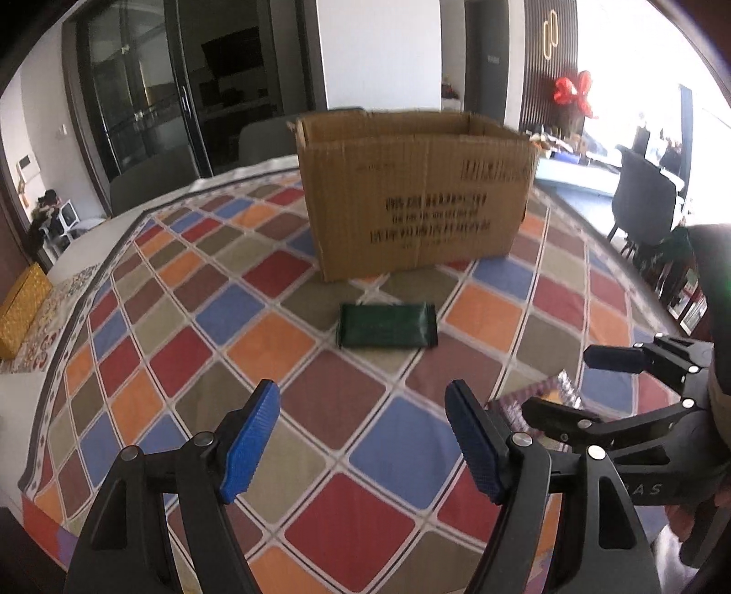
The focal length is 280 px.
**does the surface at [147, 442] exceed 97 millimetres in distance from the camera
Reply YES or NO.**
YES

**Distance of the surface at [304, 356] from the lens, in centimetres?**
About 24.2 centimetres.

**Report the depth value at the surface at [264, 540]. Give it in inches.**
About 5.5 inches.

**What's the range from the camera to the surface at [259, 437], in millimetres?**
92 millimetres, roughly.

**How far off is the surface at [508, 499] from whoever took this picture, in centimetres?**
Approximately 5.2 centimetres.

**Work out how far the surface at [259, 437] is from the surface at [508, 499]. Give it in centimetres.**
Roughly 8.5 centimetres in a straight line.

